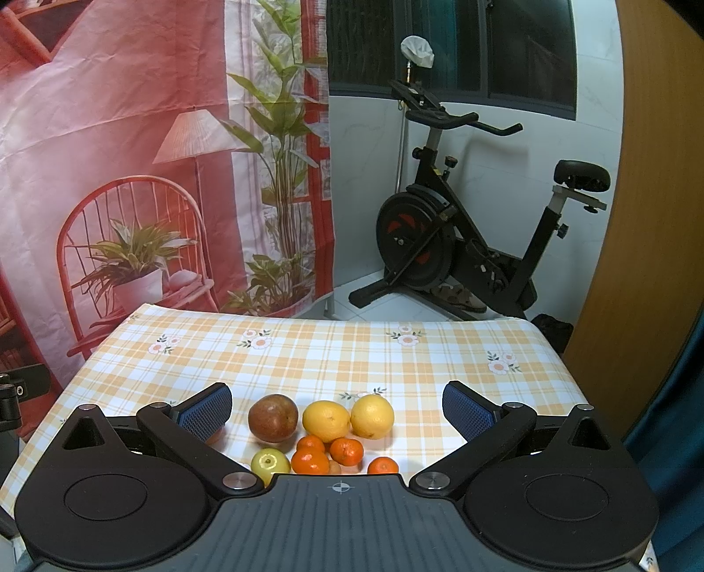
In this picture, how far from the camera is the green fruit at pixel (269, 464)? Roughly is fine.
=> 0.34 meters
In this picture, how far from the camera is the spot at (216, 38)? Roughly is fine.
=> 0.59 meters
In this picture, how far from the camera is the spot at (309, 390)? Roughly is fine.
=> 0.49 meters
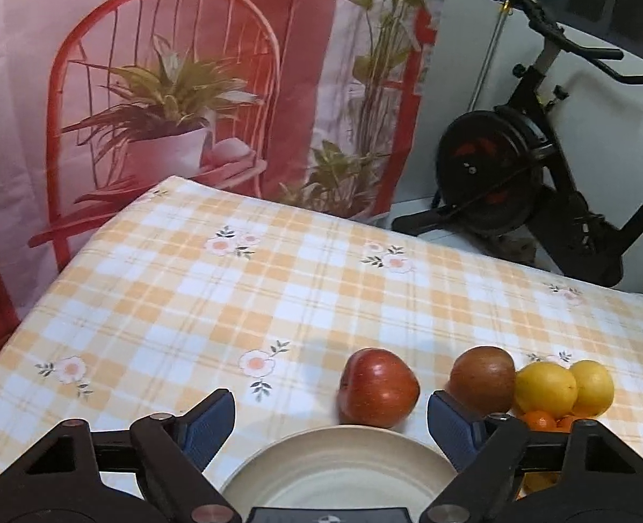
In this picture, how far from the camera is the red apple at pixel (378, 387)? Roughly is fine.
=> 0.27 meters
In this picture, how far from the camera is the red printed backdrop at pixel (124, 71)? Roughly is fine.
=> 0.47 meters
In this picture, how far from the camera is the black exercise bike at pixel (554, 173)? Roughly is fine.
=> 1.16 meters
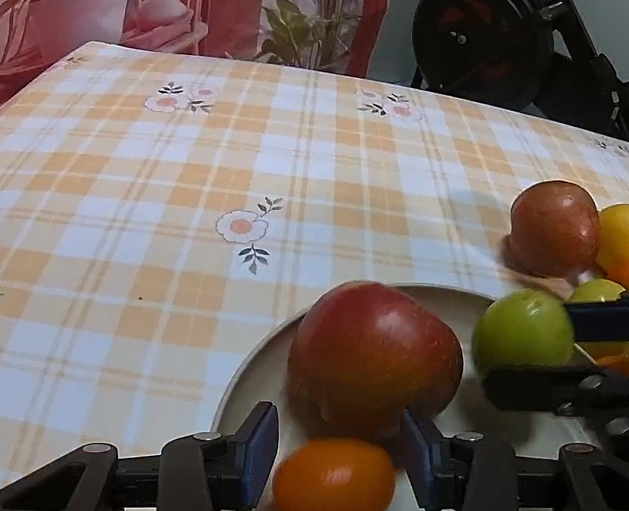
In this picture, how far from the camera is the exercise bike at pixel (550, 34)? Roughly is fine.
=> 1.17 meters
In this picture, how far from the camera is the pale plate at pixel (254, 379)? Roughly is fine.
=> 0.20 meters
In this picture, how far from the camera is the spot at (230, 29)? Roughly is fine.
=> 0.74 meters
